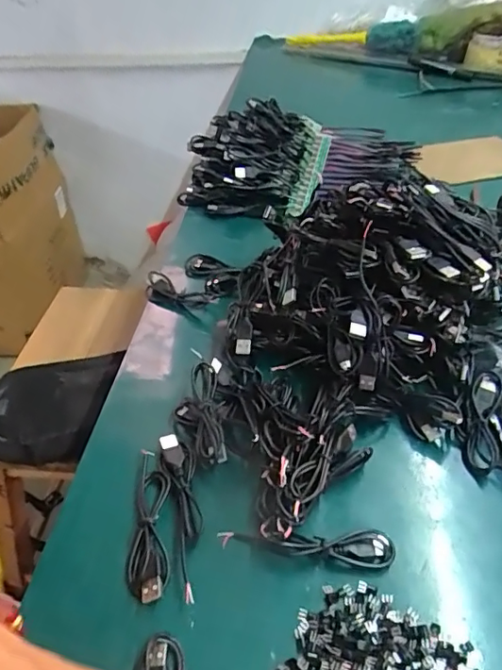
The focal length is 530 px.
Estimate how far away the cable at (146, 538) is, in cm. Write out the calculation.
Edge pixels: (148, 451), (146, 605)
Real size ≈ 10.3 cm
Apparent size = √((148 - 146)² + (605 - 451)²) = 154 px
Depth = focal length × real size / apparent size = 530 × 10.3 / 154 = 35.4 cm
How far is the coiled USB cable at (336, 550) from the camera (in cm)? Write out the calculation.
Edge pixels: (216, 534), (395, 552)
Real size ≈ 11.7 cm
Apparent size = √((395 - 216)² + (552 - 534)²) = 180 px
Depth = focal length × real size / apparent size = 530 × 11.7 / 180 = 34.5 cm
